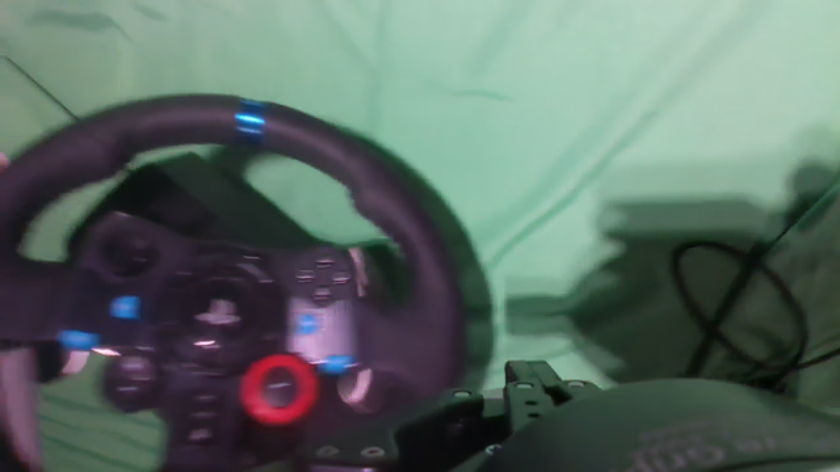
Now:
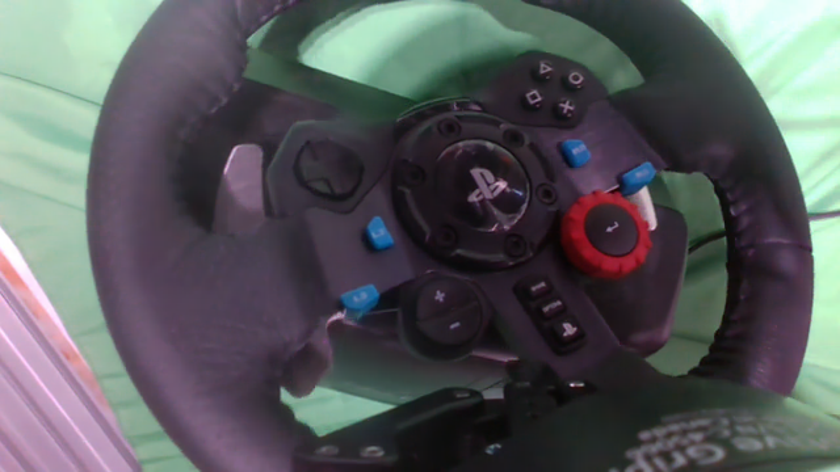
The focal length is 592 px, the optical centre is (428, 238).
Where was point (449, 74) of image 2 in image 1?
hidden
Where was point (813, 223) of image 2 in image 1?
hidden
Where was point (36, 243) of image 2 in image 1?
hidden
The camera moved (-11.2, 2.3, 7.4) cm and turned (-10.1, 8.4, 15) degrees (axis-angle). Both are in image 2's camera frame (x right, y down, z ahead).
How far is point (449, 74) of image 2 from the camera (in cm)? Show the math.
Same point in image 1: hidden, so can't triangulate
Depth by eye ≈ 37.9 cm
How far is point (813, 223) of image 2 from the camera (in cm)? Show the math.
Same point in image 1: hidden, so can't triangulate
Depth by eye ≈ 41.8 cm
